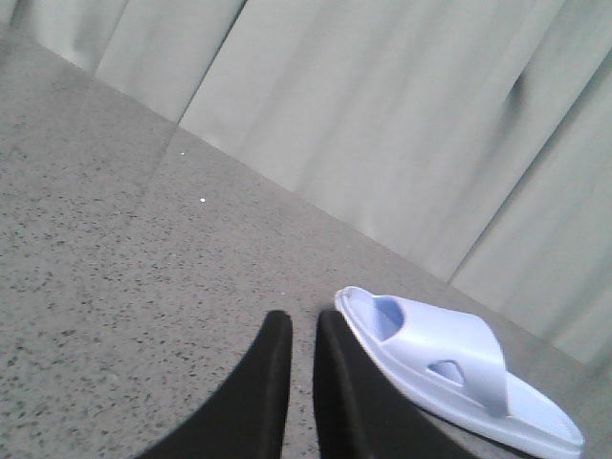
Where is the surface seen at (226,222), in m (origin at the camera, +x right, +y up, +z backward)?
(-0.075, -0.011, -0.439)

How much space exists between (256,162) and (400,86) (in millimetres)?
211

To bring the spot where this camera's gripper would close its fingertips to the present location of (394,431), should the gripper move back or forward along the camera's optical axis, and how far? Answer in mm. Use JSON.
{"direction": "back", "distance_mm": 48}

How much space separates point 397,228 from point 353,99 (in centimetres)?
18.8

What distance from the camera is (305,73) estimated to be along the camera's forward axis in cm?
59.0

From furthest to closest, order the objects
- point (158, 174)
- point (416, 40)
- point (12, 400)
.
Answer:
point (416, 40) → point (158, 174) → point (12, 400)

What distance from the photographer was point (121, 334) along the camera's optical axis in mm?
243

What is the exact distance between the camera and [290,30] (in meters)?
0.56

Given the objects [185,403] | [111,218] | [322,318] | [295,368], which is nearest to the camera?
[322,318]

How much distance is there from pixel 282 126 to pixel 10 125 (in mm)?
318

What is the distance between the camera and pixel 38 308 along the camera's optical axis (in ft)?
0.75

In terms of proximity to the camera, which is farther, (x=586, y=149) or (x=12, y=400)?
(x=586, y=149)

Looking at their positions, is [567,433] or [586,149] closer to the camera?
[567,433]

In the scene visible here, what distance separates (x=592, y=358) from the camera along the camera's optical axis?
2.396ft

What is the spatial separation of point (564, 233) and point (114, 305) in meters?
0.62

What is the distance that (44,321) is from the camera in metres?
0.22

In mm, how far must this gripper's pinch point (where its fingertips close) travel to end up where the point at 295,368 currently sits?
197

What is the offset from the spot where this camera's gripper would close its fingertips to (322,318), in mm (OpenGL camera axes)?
(4, 8, 8)

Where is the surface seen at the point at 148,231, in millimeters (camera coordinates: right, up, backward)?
(-116, -16, -346)

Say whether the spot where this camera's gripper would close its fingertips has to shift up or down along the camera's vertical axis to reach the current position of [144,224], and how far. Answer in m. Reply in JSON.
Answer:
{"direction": "up", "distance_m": 0.023}

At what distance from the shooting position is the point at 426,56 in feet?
1.95

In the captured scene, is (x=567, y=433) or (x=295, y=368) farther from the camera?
(x=567, y=433)

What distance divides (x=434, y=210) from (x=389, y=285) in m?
0.17

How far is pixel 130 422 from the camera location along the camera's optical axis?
20.2 cm

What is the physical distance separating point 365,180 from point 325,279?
0.23 m

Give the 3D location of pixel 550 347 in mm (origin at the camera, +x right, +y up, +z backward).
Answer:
(355, -200, -694)

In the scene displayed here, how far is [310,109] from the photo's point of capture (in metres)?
0.61
